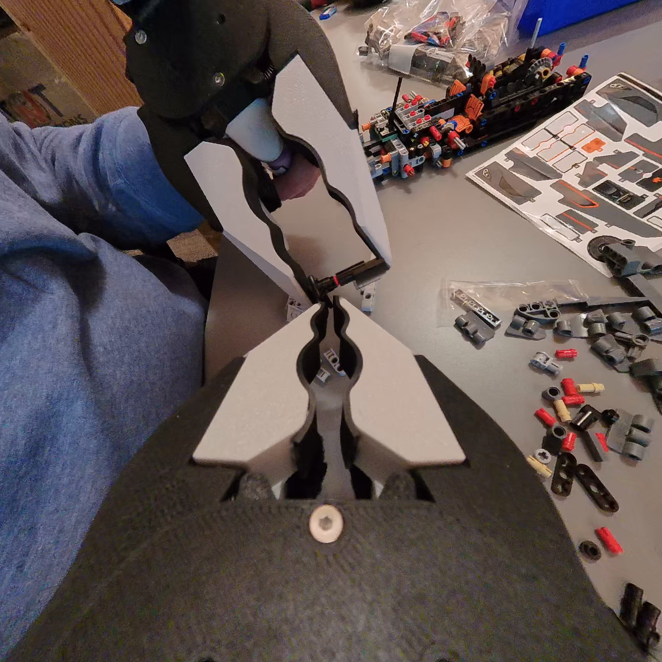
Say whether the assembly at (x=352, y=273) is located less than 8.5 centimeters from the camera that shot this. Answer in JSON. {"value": false}
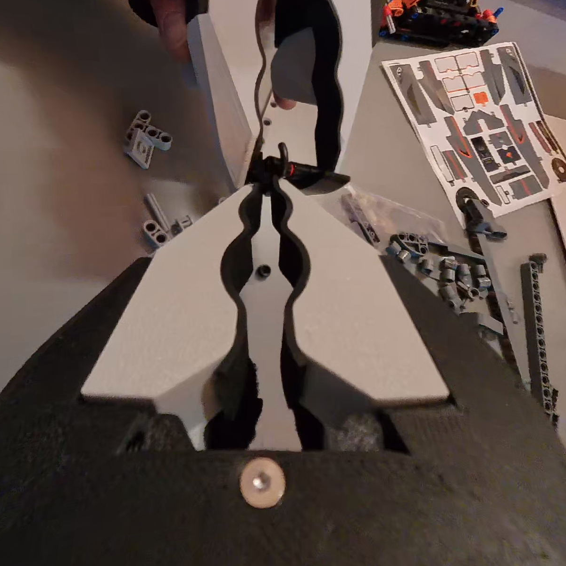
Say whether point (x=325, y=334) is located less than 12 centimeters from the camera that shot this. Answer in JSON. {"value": true}
